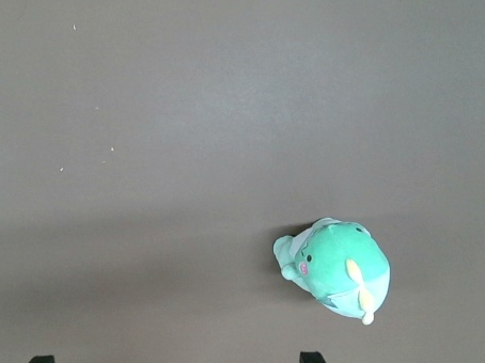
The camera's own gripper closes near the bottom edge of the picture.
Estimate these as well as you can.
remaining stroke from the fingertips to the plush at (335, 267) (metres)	0.288
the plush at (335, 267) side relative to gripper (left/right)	right
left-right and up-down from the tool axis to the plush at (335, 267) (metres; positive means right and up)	0.157, -0.036
